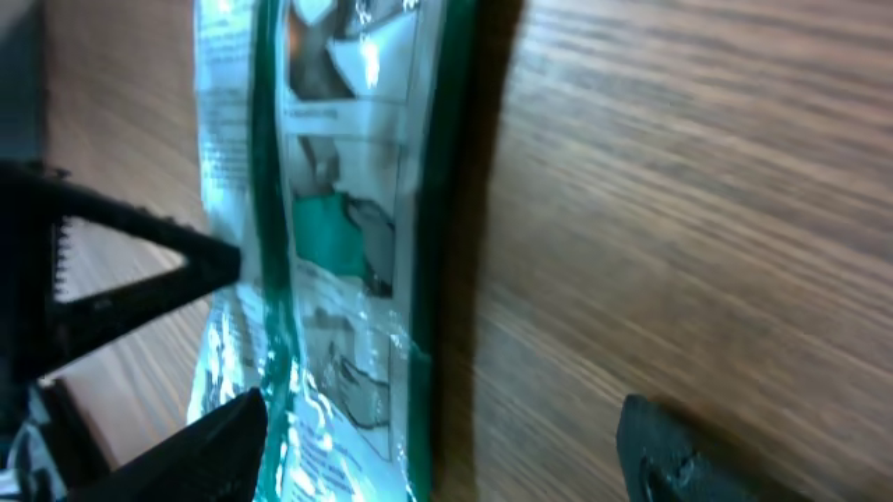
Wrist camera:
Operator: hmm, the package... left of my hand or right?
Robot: left
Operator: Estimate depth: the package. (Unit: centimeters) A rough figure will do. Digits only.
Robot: 12
